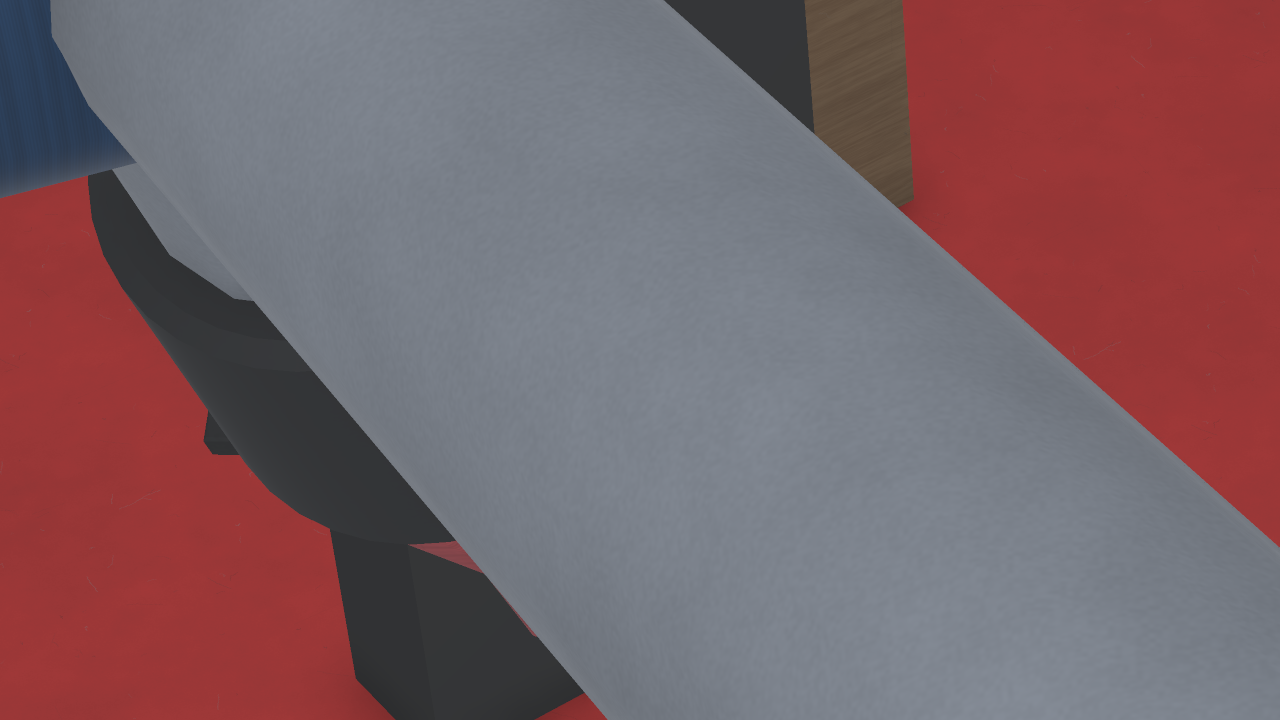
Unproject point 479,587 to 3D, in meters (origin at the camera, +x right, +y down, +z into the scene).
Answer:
(-0.074, 0.105, 2.060)

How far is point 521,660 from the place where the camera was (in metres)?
2.10

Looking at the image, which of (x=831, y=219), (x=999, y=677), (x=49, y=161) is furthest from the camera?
(x=49, y=161)

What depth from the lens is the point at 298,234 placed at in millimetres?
450

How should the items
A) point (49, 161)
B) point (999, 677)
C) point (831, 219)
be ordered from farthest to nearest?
point (49, 161) → point (831, 219) → point (999, 677)

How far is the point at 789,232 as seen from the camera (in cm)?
40.8

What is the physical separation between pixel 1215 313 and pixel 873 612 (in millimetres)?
1976

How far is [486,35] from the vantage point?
1.458ft

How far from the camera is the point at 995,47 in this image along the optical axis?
8.266 ft

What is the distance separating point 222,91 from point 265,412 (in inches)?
5.71

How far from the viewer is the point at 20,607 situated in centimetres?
222.8

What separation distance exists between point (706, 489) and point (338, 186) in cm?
7.3

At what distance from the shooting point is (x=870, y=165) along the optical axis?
2.38m

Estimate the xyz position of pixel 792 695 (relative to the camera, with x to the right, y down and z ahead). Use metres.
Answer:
(0.013, 0.028, 0.372)

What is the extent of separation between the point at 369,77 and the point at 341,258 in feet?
0.06

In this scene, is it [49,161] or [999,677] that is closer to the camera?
[999,677]

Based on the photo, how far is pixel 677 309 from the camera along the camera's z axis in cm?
40.3

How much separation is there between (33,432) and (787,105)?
1.698ft

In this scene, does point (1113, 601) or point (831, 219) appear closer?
point (1113, 601)

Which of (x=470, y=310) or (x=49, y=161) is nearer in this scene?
(x=470, y=310)

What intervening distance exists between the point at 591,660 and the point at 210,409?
23.3 cm

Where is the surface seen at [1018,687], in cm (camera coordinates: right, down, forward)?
(3.0, 2.6, 35.5)

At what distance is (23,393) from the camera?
235.7cm
